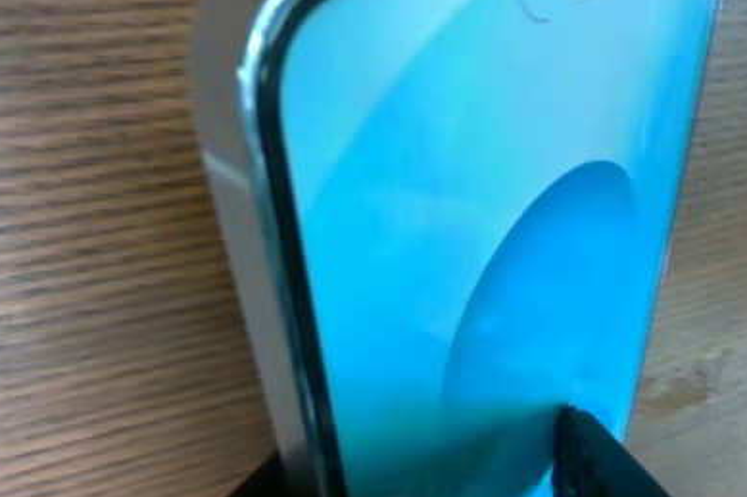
Along the gripper's own axes, the phone at (450, 66) is offset from the fingertips by 0.000m left, 0.059m up and 0.011m back.
